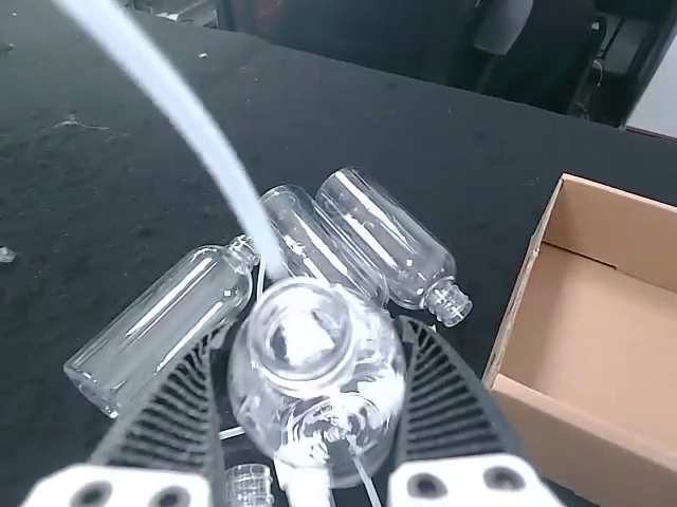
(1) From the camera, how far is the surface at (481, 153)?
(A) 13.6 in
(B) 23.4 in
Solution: A
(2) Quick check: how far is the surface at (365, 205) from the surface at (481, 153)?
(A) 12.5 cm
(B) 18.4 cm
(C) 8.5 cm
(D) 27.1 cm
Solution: A
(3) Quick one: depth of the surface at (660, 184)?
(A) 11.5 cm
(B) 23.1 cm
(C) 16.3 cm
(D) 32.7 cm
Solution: D
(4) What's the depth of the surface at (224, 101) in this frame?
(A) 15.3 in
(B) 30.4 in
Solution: A
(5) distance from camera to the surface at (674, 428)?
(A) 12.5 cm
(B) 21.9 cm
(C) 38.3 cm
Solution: B
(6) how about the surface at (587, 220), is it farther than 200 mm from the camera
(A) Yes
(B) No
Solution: A
